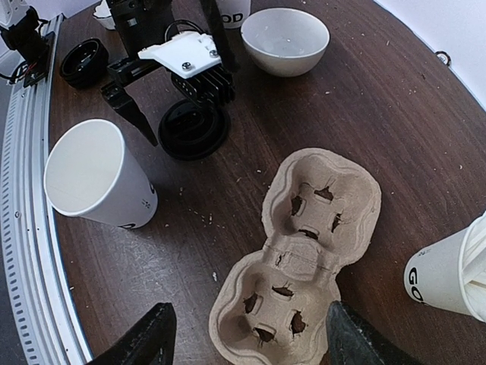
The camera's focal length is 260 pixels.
Input: need to line the fingers up with the lidless white cup at pixel (x=95, y=180), which way, left or right?
Output: That's left.
Input: Robot, how far are your fingertips from the white bowl at pixel (x=285, y=39), in inches? A rough figure will do.
Output: About 14 in.
Input: If the end effector travels 2 in straight along where it's pointed, does it stop short of the lidless white cup at pixel (x=95, y=180)?
Output: Yes
